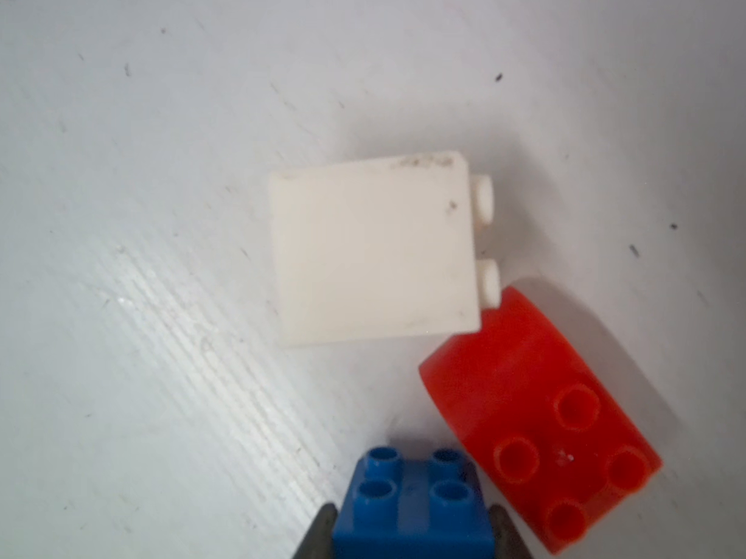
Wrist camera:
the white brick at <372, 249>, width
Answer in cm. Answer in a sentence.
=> The real width of the white brick at <372, 249> is roughly 4.0cm.
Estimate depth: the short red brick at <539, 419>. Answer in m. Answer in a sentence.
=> Relative to the camera, the short red brick at <539, 419> sits at a depth of 0.090m.
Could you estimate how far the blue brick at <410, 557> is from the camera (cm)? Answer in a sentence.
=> From the lens, the blue brick at <410, 557> is about 7.4cm away.
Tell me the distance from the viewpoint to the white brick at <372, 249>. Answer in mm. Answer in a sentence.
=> Looking through the camera, the white brick at <372, 249> is about 81mm away.
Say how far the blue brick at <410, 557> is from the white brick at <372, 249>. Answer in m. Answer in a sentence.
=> Measured in 3D, the distance from the blue brick at <410, 557> to the white brick at <372, 249> is 0.054m.
